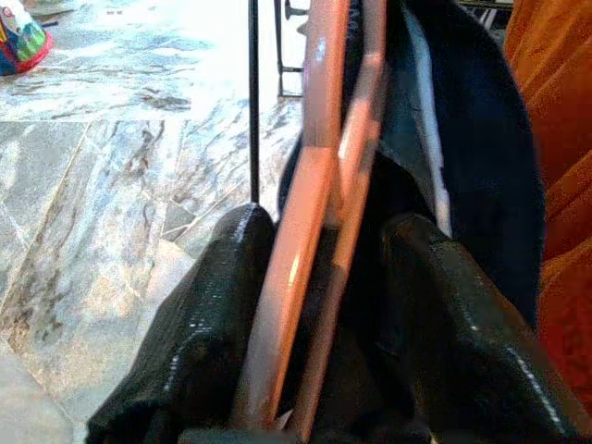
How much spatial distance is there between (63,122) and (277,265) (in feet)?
4.507

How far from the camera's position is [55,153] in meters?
1.110

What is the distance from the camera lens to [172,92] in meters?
1.294

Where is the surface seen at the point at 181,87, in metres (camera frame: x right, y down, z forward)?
(-0.397, -0.459, 1.313)

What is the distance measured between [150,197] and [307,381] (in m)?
1.036

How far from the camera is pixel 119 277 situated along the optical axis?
890mm

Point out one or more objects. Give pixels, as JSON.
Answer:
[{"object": "thin pink hanger", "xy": [323, 184]}]

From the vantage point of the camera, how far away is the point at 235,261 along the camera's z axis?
0.073 metres

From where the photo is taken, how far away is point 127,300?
2.819ft

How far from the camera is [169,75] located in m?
1.348

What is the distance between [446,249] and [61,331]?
37.10 inches

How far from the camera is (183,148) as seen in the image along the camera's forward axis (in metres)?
1.141

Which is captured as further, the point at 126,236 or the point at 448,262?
the point at 126,236

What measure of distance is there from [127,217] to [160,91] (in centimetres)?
53.8

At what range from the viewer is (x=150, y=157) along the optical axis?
1115 millimetres

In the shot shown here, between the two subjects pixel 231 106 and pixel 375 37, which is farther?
pixel 231 106

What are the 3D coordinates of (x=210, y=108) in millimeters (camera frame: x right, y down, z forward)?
(-283, -367, 1254)
